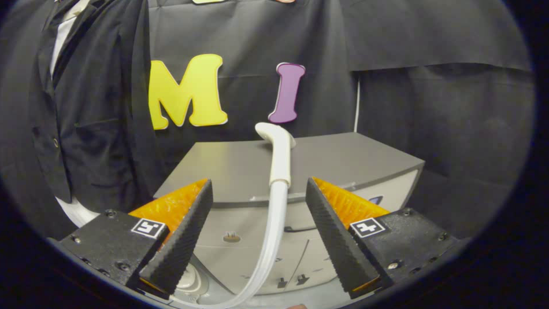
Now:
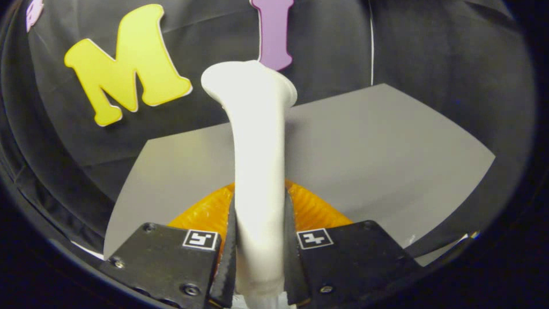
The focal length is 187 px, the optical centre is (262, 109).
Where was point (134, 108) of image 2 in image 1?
[180, 124]
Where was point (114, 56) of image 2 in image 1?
[178, 81]
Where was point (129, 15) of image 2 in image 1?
[198, 57]
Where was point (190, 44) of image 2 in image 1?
[233, 90]
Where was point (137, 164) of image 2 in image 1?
[192, 150]
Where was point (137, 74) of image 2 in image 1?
[191, 100]
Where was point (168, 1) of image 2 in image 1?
[226, 55]
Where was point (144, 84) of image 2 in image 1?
[194, 108]
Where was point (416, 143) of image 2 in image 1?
[359, 155]
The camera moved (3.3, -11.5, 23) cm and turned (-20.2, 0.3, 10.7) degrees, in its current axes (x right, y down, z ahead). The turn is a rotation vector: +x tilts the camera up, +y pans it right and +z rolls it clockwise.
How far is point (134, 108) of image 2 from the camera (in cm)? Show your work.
In image 1: (180, 124)
Lens distortion: too large to triangulate
Depth by eye ≈ 44.9 cm
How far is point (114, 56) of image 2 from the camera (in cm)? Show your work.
In image 1: (178, 81)
Lens distortion: too large to triangulate
Depth by eye ≈ 35.6 cm
